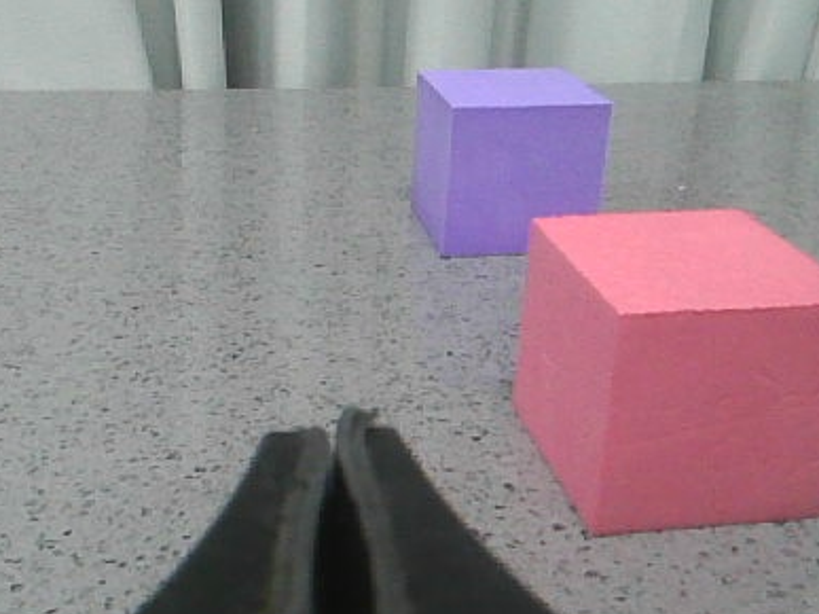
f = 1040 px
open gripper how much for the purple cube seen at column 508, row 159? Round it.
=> Approx. 3 in
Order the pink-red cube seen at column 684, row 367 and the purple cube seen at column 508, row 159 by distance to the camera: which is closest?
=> The pink-red cube
